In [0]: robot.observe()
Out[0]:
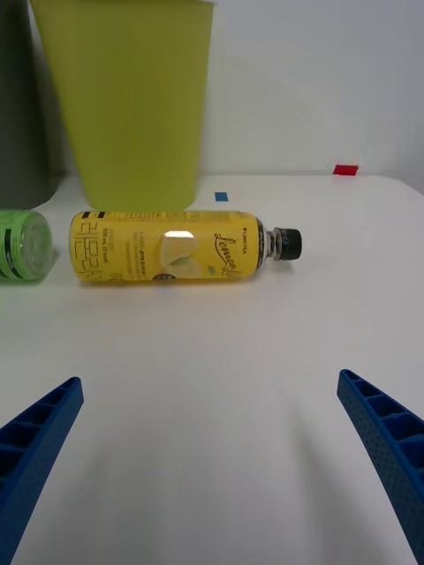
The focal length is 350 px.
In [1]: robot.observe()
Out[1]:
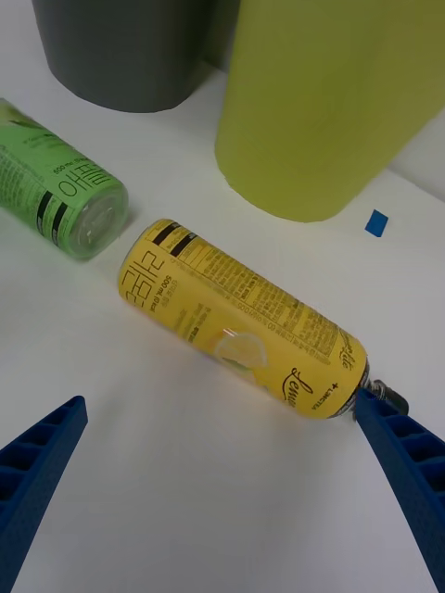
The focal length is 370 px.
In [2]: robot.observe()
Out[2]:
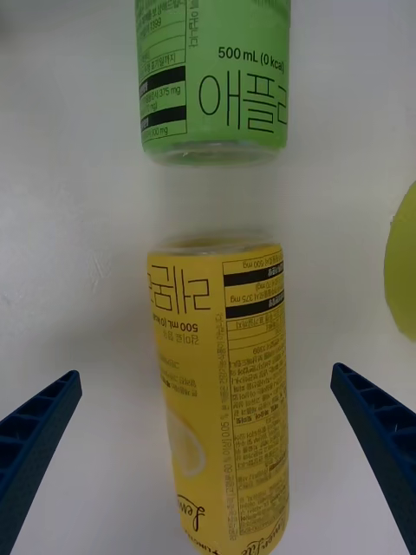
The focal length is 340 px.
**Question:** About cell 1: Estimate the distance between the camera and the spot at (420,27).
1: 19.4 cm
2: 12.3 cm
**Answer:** 1: 19.4 cm

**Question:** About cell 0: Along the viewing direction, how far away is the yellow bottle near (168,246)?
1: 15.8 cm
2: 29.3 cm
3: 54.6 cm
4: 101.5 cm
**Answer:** 2: 29.3 cm

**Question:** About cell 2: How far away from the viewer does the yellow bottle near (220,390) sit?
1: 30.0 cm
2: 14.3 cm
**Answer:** 2: 14.3 cm

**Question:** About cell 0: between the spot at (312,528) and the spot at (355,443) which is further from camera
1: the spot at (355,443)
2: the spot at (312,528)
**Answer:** 1: the spot at (355,443)

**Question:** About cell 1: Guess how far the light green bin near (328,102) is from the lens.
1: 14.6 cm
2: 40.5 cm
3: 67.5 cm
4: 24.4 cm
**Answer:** 4: 24.4 cm

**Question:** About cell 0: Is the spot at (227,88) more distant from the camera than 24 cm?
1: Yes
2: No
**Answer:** 1: Yes

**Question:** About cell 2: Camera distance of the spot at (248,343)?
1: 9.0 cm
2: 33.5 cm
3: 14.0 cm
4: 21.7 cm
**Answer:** 3: 14.0 cm

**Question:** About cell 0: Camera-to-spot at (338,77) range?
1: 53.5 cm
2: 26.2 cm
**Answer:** 1: 53.5 cm

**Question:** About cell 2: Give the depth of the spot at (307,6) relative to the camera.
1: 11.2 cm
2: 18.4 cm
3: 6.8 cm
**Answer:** 2: 18.4 cm

